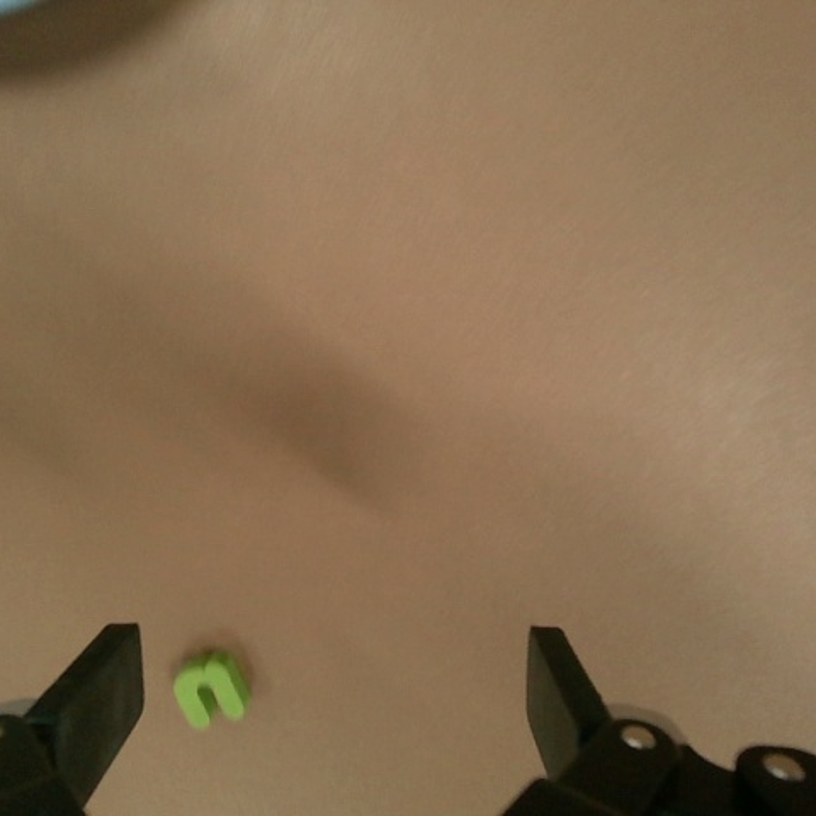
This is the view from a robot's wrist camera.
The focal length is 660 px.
How far are the fingers' ends from the green letter located at column 209, row 691 (centimetres)? No need to be exact. Write numbers in words.
Ten centimetres

